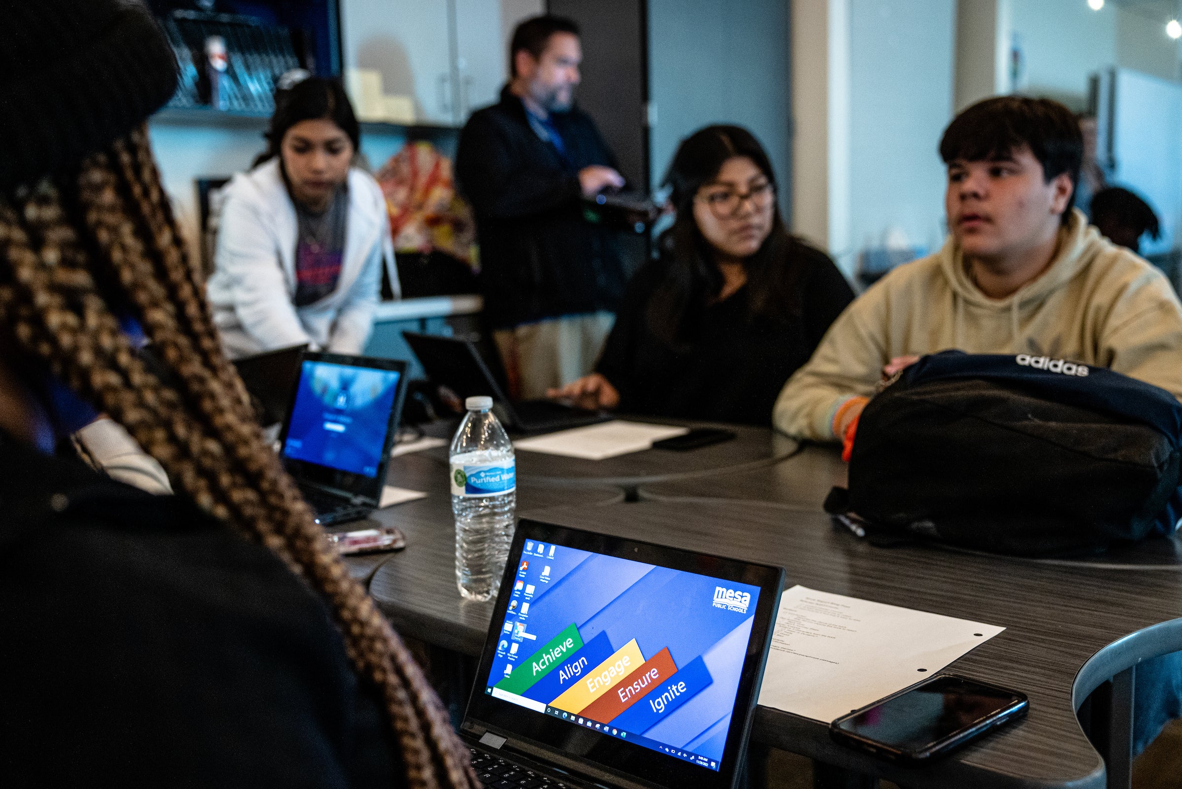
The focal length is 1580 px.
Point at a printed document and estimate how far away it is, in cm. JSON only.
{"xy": [856, 652], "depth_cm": 138.0}
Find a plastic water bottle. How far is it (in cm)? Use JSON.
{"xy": [482, 499], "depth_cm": 159.7}
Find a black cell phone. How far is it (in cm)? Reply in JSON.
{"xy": [928, 719], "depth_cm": 126.1}
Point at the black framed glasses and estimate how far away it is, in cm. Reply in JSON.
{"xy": [737, 199], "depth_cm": 241.1}
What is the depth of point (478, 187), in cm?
324.8
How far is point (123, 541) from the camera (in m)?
1.01
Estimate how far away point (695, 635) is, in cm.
129.3
